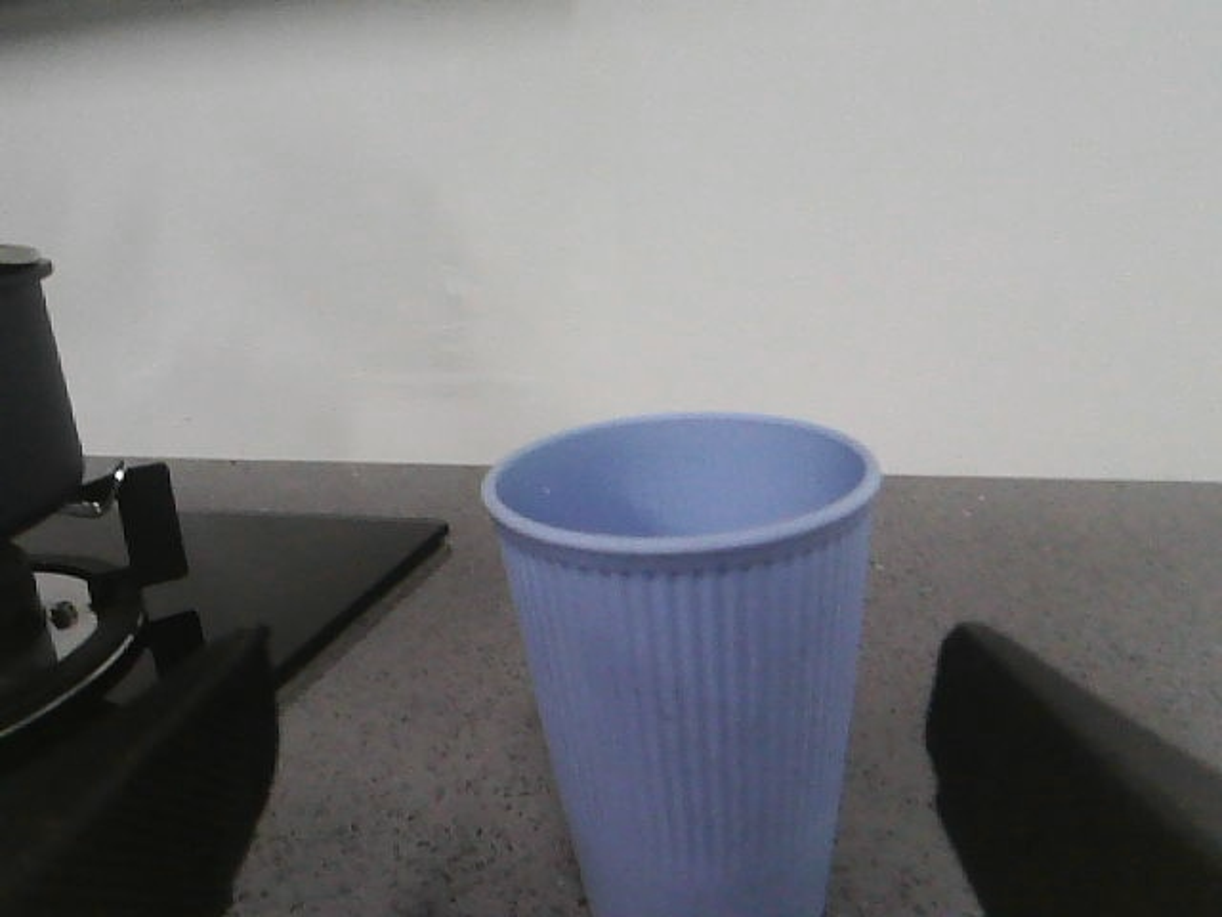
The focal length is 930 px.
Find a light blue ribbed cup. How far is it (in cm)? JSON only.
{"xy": [684, 631], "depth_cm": 16.7}
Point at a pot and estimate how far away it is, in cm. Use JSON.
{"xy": [29, 392], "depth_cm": 32.4}
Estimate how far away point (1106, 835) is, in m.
0.077
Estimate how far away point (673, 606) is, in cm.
16.5
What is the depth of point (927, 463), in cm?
48.8
